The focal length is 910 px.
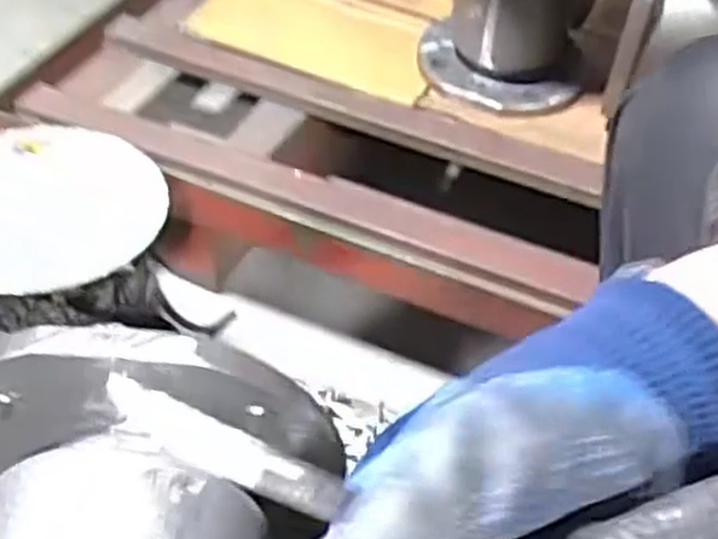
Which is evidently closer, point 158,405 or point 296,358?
point 158,405

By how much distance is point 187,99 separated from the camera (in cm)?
113.9

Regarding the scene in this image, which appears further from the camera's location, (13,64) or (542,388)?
(13,64)

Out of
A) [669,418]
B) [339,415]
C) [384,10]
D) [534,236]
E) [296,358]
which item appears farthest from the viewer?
[384,10]

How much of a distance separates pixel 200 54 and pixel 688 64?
66.8 centimetres

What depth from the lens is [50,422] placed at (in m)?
0.369

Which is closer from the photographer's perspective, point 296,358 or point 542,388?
point 542,388

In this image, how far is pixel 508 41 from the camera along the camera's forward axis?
90.2 centimetres

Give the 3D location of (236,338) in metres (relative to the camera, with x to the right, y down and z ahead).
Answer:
(-0.116, 0.066, 0.867)

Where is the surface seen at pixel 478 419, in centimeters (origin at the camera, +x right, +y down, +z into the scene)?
(2.8, 3.5, 21.3)

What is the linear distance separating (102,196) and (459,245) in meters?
0.313

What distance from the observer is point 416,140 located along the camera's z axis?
3.049ft

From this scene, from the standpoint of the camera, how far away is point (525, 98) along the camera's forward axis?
0.943 m

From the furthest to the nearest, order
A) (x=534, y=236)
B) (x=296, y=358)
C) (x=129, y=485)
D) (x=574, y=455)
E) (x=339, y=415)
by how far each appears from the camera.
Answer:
(x=534, y=236)
(x=296, y=358)
(x=339, y=415)
(x=129, y=485)
(x=574, y=455)

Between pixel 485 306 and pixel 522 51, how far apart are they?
309mm

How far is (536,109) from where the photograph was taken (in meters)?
0.935

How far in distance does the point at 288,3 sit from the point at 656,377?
909 mm

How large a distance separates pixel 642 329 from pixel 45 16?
3.582 ft

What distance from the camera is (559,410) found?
224 millimetres

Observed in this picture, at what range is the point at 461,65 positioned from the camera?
96.8 cm

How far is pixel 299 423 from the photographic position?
363mm

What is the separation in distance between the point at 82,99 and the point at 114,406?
0.637m

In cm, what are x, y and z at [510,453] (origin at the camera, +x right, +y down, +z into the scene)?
(3.5, 4.2, 20.9)
